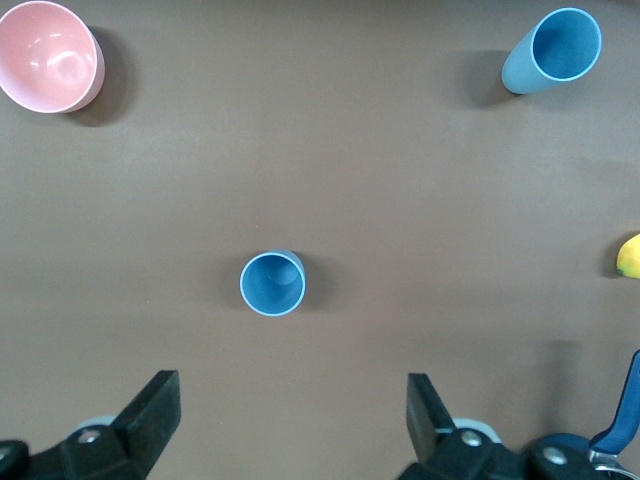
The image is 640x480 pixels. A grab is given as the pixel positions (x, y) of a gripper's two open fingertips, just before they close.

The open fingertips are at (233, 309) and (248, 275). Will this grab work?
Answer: No

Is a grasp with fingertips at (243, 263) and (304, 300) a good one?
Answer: Yes

